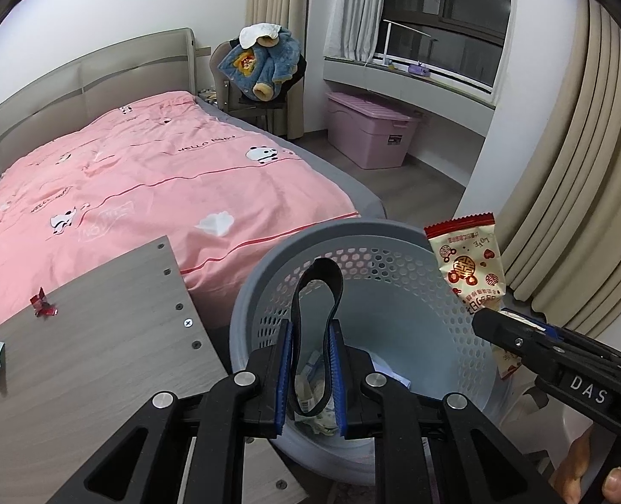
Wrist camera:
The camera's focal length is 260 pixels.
Q1. Along the viewing direction, how far away is the point at column 214, row 63? [centimetres] Round it. Reply in plain English.
A1. Along the camera's viewing axis, the point at column 214, row 63 is 115 cm out.

Q2. Looking at this photo, what's the depth of the point at column 320, row 110? [centimetres] Round it. Reply in plain English.
A2. The photo places the point at column 320, row 110 at a depth of 206 cm.

Q3. Which object, the point at column 242, row 104 or the point at column 164, row 119, has more distance to the camera? Reply in plain English.
A3. Measured from the camera, the farther of the point at column 242, row 104 and the point at column 164, row 119 is the point at column 242, row 104.

Q4. Looking at this photo, what's the depth of the point at column 258, row 372? [centimetres] Round it. Reply in plain English.
A4. The point at column 258, row 372 lies at roughly 8 cm from the camera.

Q5. Please report the distance between the lens and the point at column 139, row 360. [centimetres] Round it. Reply in plain English.
A5. The scene depth at the point at column 139, row 360 is 18 cm.

Q6. distance from camera to the point at column 467, row 202? [centimetres] Round it. Reply in plain English.
A6. Along the camera's viewing axis, the point at column 467, row 202 is 121 cm out.

Q7. Please compute the straight-line distance between the point at column 242, row 104 and the point at column 258, row 372. [centimetres] Round it. Reply in plain English.
A7. The distance separating the point at column 242, row 104 and the point at column 258, row 372 is roughly 169 cm.

